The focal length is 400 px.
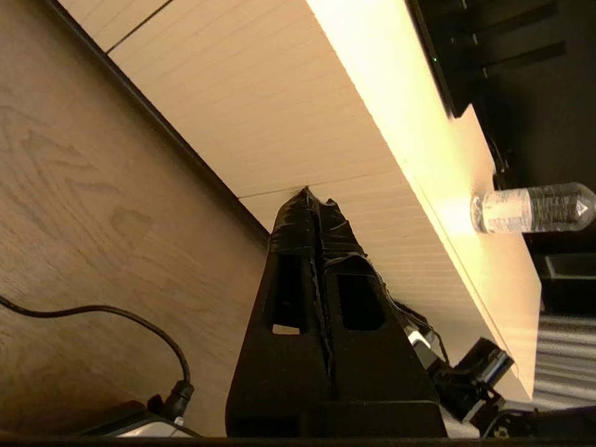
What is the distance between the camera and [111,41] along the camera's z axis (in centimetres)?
53.3

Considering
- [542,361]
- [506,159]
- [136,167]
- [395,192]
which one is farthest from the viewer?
[542,361]

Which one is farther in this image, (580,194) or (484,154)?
(484,154)

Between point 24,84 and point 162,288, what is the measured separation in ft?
1.31

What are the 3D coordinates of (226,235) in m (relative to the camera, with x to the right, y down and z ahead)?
(-0.152, 0.026, 0.858)

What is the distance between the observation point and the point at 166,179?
2.488ft

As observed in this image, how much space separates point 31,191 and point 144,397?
1.282 feet

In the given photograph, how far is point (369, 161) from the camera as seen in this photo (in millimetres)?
535

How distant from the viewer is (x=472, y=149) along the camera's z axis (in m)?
0.74

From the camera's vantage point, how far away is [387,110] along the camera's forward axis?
505 mm

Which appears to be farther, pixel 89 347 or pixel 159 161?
pixel 159 161

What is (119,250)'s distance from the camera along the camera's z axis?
26.64 inches

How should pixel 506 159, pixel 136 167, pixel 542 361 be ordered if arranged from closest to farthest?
pixel 136 167 → pixel 506 159 → pixel 542 361

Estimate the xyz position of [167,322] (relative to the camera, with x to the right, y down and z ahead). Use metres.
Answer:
(-0.241, 0.185, 0.735)

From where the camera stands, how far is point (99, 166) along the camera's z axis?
0.66m

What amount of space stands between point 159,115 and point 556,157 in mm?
837

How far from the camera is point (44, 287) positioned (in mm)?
579

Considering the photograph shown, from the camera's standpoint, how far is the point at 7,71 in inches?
22.24

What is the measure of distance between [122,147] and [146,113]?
8.3 centimetres

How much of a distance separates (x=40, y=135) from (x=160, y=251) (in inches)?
10.84

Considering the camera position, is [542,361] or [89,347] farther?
[542,361]

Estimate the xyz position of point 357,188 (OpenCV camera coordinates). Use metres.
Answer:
(0.085, -0.050, 0.584)

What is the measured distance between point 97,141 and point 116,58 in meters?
0.17
